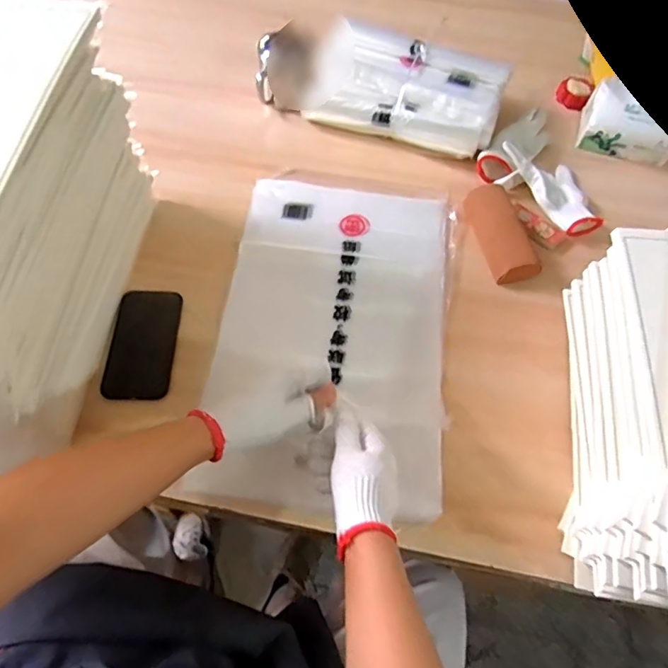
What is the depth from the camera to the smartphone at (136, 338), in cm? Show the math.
Opposite edges: (151, 291), (132, 400)
True span parallel to the image plane ≈ 13.9 cm
Span in the image = √((151 - 132)² + (400 - 291)²) = 111 px
Focal length ≈ 530 px
Distance = focal length · true span / span in the image = 530 · 13.9 / 111 = 66.4 cm
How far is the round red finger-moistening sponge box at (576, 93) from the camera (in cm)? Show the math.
Opposite edges: (554, 92), (592, 92)
True span parallel to the image plane ≈ 6.9 cm
Span in the image = 592 - 554 = 38 px
Distance = focal length · true span / span in the image = 530 · 6.9 / 38 = 96.2 cm
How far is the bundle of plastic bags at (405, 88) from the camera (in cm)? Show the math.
Opposite edges: (291, 58), (497, 118)
True span parallel to the image plane ≈ 34.8 cm
Span in the image = √((497 - 291)² + (118 - 58)²) = 215 px
Distance = focal length · true span / span in the image = 530 · 34.8 / 215 = 85.8 cm
